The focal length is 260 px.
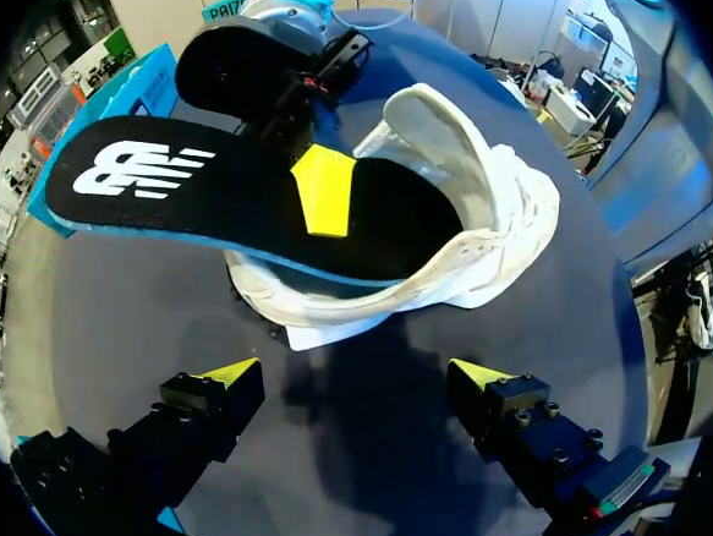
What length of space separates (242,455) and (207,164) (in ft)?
0.757

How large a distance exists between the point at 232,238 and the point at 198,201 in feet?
0.062

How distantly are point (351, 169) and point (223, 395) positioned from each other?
109 millimetres

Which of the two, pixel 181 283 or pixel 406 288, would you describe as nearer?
pixel 406 288

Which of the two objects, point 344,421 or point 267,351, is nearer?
point 344,421

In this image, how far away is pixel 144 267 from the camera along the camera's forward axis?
0.238 m

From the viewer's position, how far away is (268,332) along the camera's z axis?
21.0cm

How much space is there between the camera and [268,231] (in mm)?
94

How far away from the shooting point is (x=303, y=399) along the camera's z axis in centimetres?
19.0

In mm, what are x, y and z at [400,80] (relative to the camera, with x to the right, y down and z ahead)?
(71, -303, 333)

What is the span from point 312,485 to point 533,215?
0.288m

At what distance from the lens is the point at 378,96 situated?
316 mm

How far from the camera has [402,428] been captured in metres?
0.178

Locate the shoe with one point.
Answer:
[481, 223]

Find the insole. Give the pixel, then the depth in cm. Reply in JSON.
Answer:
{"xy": [152, 191], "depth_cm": 6.5}

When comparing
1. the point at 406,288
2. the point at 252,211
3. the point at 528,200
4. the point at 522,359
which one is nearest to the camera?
the point at 252,211

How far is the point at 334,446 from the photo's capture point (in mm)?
175

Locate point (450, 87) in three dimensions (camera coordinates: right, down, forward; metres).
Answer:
(0.154, -0.294, 0.326)

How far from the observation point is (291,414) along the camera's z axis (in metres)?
0.185
